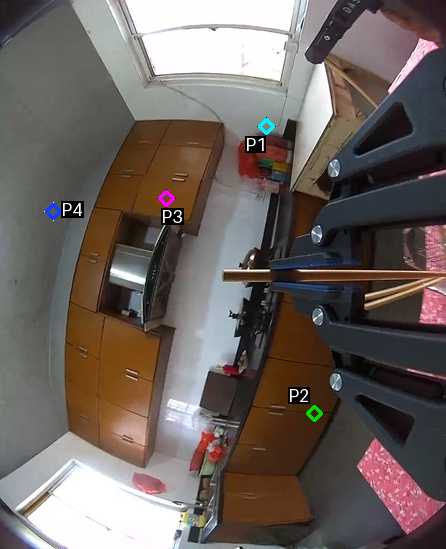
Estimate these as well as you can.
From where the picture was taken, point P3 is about 5.1 feet away.
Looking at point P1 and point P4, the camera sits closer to point P4.
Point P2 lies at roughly 3.9 feet from the camera.
